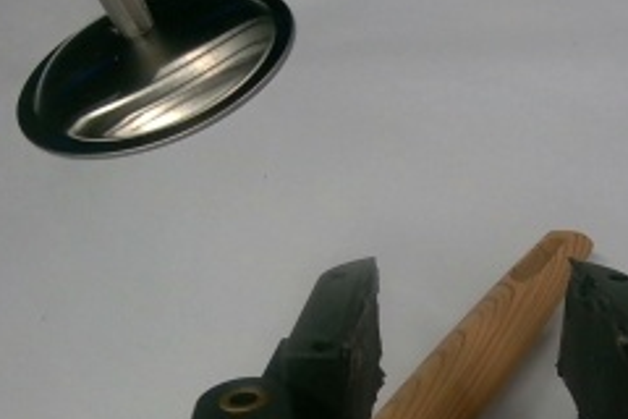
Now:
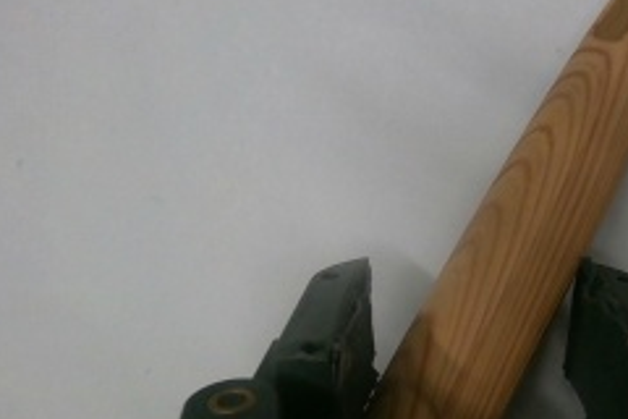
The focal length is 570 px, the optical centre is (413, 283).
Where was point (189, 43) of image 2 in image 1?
[190, 240]
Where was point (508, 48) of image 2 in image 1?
[410, 254]
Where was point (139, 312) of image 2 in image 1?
out of view
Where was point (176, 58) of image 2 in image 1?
[178, 250]
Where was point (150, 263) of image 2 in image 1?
[134, 394]
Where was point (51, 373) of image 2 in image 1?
out of view
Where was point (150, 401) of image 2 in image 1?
out of view
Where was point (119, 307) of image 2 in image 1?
out of view
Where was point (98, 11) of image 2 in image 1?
[126, 215]
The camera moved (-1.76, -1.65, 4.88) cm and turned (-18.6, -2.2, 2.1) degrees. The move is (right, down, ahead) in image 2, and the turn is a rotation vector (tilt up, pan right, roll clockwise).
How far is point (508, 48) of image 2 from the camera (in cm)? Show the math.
Same point in image 1: (410, 254)
Lens distortion: small
Corrected for the turn = (410, 254) rotated by (18.6, 2.2, -2.1) degrees = (428, 58)
Shift in x = 428 - 508 = -80 px
Pixels from centre = 428 - 413 = 15 px
Depth = (focal length * move right - pixels from centre * move ahead) / shift = (570 * (-1.76) - 15 * 4.88) / (-80) = (-1003.2 - 73.2) / (-80) = -1076.4 / (-80) = 13.5 cm
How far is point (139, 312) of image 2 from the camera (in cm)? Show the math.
Same point in image 1: out of view, so can't triangulate
Depth ~ 13.4 cm
